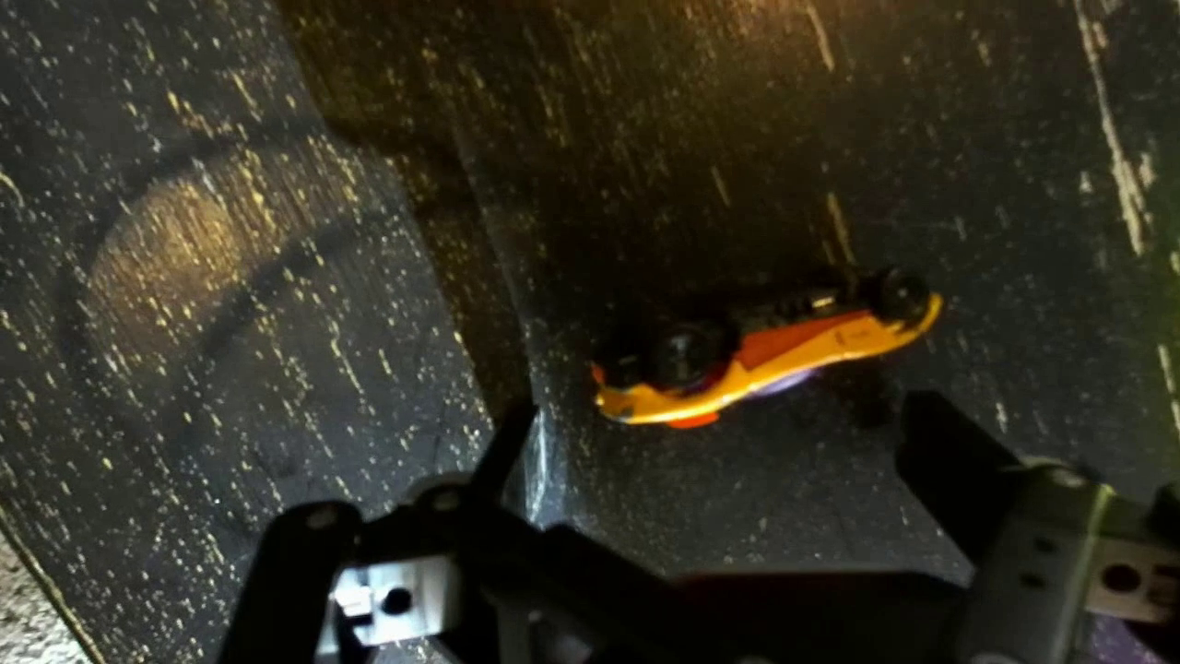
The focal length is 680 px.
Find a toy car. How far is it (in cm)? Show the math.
Position in the image: (735, 353)
Edge pixels: (597, 404), (929, 289)
Span in pixels = √((929 - 597)² + (404 - 289)²) = 351 px
Real span ≈ 7.9 cm
Depth = focal length × real span / span in pixels = 680 × 7.9 / 351 = 15.3 cm
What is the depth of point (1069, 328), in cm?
16.9
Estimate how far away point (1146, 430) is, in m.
0.176
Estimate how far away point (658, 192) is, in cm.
15.0
